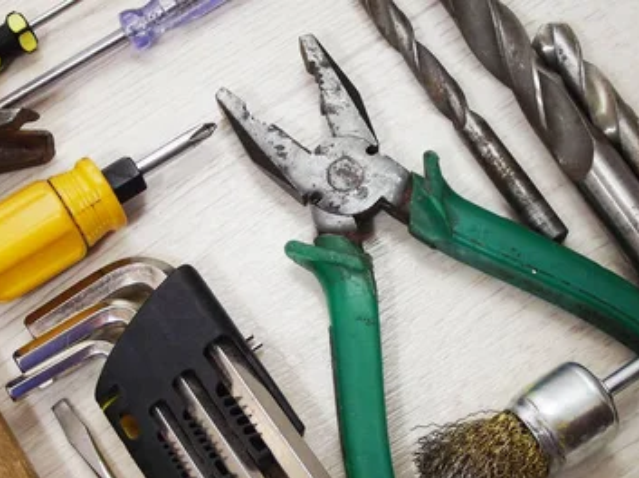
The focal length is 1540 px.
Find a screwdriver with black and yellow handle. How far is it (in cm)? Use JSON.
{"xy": [57, 219], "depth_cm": 48.0}
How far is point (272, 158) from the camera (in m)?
0.483
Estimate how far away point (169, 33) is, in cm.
52.4
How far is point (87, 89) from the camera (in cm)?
52.2
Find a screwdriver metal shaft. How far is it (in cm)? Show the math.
Position in the image: (176, 147)
Endpoints: (138, 169), (216, 124)
Size in the image = √((216 - 138)² + (169 - 124)²) = 90 px
Physical size ≈ 2.9 cm
Distance from the camera = focal length · physical size / size in the image = 1540 · 2.9 / 90 = 49.6 cm
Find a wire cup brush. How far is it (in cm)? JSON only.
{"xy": [520, 446], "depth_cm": 44.3}
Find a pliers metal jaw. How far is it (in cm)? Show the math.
Position in the image: (333, 162)
Endpoints: (227, 89), (399, 216)
Size in the image = √((399 - 227)² + (216 - 89)²) = 214 px
Physical size ≈ 6.7 cm
Distance from the camera = focal length · physical size / size in the image = 1540 · 6.7 / 214 = 48.2 cm
